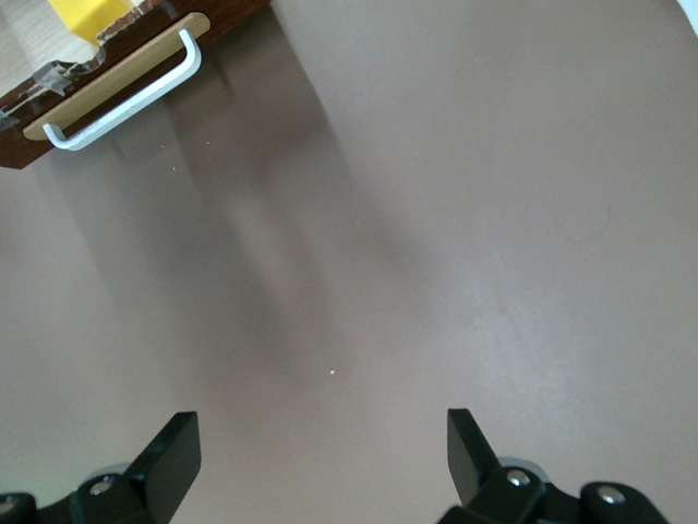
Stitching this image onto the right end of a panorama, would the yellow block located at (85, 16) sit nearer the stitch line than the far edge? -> yes
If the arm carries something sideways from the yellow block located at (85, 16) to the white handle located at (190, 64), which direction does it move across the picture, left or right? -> right
